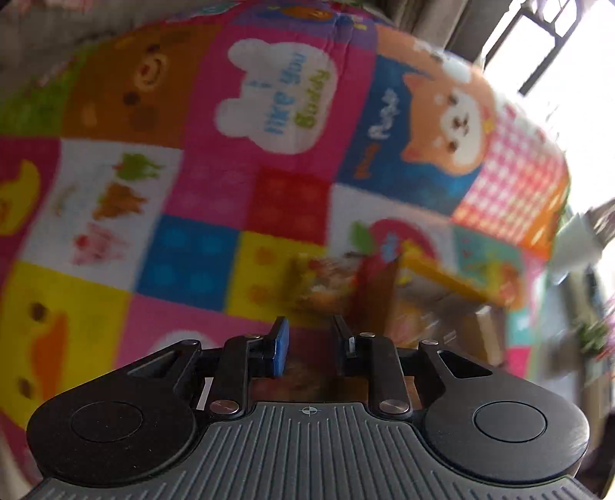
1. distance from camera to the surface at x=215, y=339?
24.7 cm
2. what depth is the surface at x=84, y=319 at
21.0 cm
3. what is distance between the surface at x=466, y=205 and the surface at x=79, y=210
55.9 cm
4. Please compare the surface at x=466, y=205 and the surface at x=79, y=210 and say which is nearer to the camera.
the surface at x=79, y=210
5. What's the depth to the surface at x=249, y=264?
29.1 cm
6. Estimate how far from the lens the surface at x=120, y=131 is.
29.5 cm
